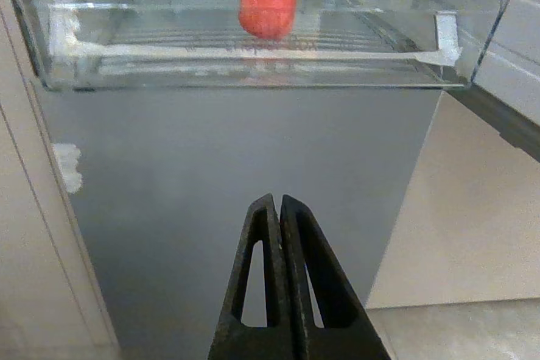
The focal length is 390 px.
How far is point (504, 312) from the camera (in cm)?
115.8
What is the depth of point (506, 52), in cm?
40.7
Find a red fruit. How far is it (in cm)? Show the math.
Position in the image: (260, 26)
Edge pixels: (239, 19), (293, 19)
Apparent size = 293 - 239 = 54 px
Real size ~ 6.3 cm
Depth = focal length * real size / apparent size = 390 * 6.3 / 54 = 45.5 cm
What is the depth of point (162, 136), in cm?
59.9
